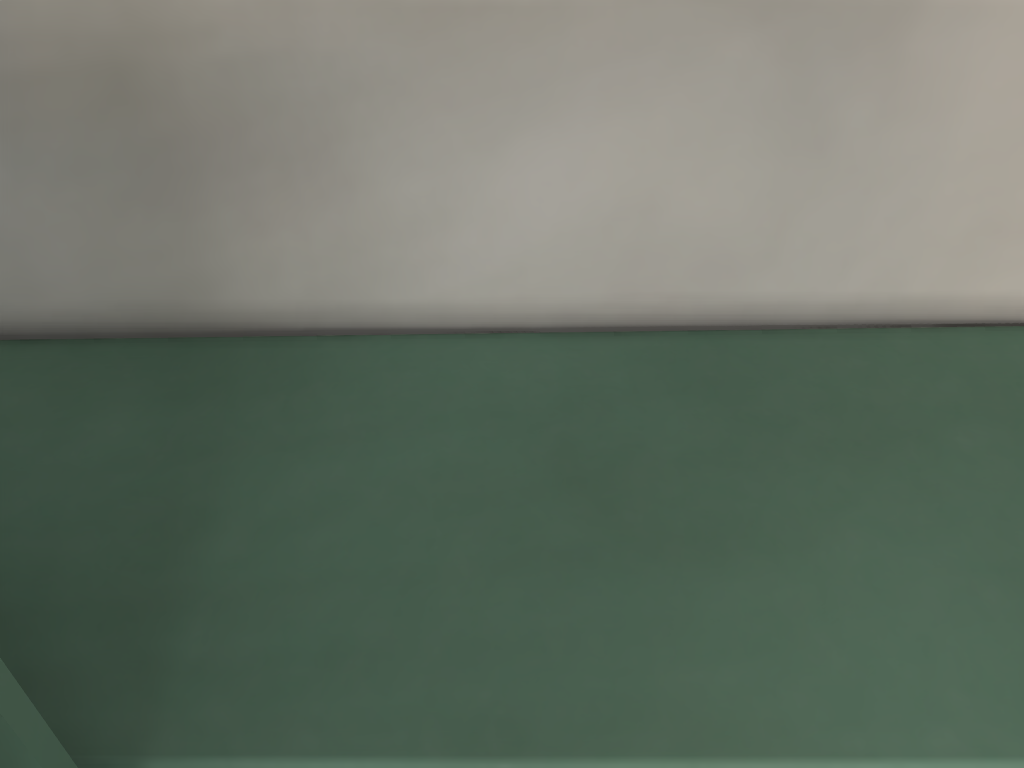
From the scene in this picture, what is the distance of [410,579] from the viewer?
80.8 cm

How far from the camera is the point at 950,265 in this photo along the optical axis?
102.0cm

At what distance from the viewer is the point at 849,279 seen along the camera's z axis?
1035 mm

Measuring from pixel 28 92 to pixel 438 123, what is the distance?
0.405 meters

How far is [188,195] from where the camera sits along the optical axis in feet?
3.211

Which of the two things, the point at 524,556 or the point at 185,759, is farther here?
the point at 524,556

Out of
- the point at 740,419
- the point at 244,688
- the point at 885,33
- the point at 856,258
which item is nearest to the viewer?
the point at 244,688

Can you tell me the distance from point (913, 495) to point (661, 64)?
47.3cm

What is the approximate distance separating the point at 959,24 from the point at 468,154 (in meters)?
0.478

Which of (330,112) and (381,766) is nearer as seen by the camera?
(381,766)

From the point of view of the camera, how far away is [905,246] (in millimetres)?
1005

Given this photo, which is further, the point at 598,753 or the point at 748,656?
the point at 748,656

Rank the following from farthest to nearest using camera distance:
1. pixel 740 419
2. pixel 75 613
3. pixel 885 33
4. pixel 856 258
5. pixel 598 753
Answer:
pixel 856 258 → pixel 740 419 → pixel 885 33 → pixel 75 613 → pixel 598 753

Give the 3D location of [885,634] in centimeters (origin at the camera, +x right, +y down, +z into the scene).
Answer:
(30.6, 20.5, 75.2)

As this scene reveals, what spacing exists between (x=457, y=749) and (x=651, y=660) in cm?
17.0

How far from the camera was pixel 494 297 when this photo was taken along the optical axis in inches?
41.70

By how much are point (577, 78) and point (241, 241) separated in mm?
409

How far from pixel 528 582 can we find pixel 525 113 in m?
0.456

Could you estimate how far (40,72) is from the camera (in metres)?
0.893

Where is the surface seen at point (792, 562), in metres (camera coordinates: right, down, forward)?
(0.247, 0.157, 0.810)

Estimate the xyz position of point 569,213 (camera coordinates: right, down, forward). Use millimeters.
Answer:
(62, -183, 985)

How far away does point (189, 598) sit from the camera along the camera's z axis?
80.0 centimetres

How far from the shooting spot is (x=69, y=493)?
899mm
